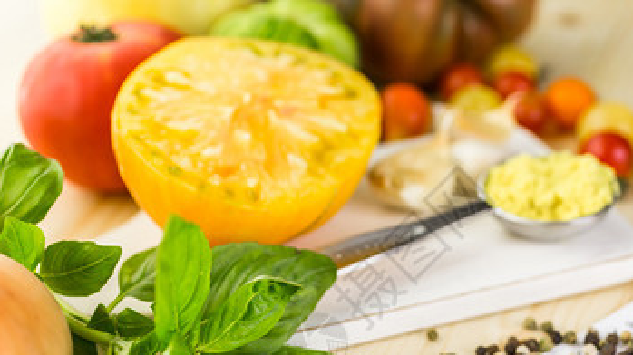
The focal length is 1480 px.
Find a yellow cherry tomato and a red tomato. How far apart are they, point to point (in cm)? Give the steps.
Yellow cherry tomato: pixel (610, 122), depth: about 67.0 cm
Red tomato: pixel (84, 96), depth: about 61.1 cm
Offset in the image plane: about 22.6 cm
Depth offset = 67.0 - 61.1 = 5.9 cm
Distance = sqrt(offset in the image plane^2 + depth offset^2) = sqrt(22.6^2 + 5.9^2) = 23.4 cm
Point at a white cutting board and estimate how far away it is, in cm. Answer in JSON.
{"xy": [443, 267], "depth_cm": 58.9}
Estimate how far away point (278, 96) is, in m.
0.58
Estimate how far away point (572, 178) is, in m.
0.59
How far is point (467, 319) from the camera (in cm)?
57.5
